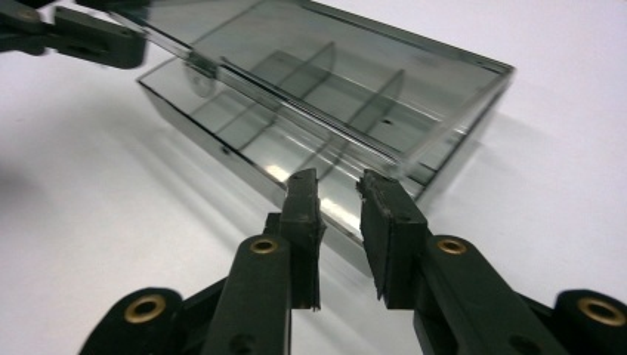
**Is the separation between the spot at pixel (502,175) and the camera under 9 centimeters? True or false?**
False

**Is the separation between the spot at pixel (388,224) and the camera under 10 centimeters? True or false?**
True

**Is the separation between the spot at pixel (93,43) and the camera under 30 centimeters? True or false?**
True

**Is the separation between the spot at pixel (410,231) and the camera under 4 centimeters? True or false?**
False

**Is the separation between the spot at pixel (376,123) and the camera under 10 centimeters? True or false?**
False

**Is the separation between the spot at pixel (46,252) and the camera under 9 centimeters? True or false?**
False

